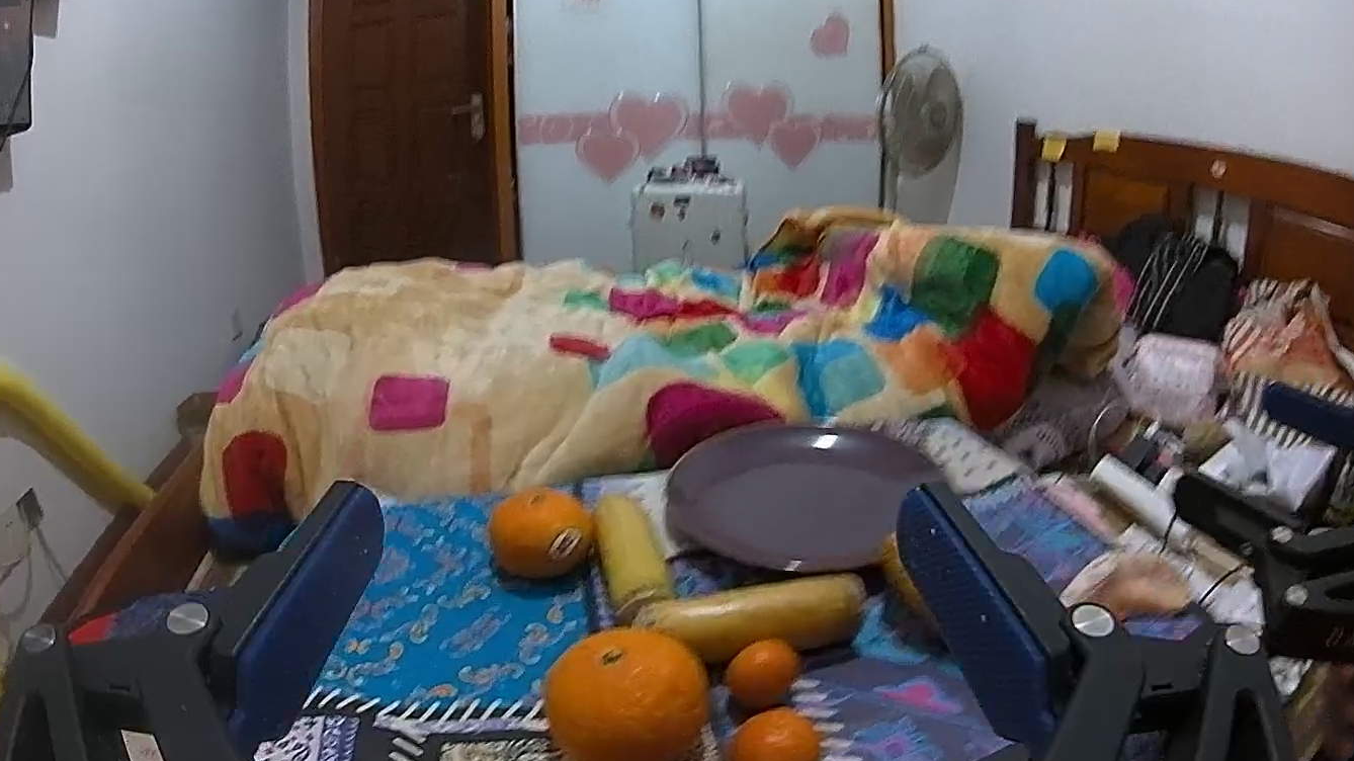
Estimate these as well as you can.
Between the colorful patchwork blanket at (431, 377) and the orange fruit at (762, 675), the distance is 0.56 m.
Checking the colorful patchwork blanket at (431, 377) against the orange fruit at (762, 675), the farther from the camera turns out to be the colorful patchwork blanket.
